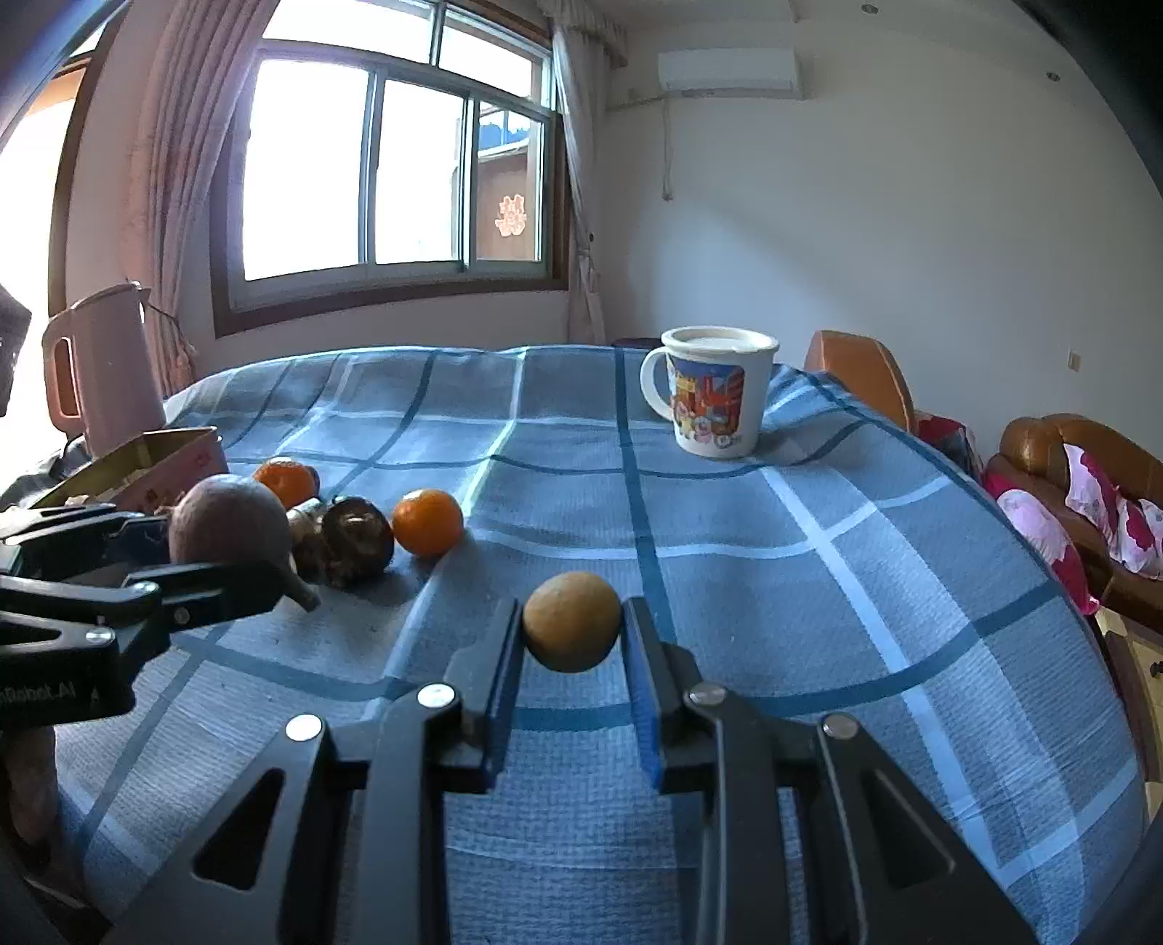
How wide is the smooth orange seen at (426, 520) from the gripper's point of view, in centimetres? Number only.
3.6
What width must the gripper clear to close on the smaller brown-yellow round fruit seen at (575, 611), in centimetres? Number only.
2.5
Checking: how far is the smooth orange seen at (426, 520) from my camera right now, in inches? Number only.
8.3
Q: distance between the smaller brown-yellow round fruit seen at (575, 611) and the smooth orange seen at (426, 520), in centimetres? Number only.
12.7
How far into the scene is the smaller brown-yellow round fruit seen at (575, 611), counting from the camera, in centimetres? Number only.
10.8
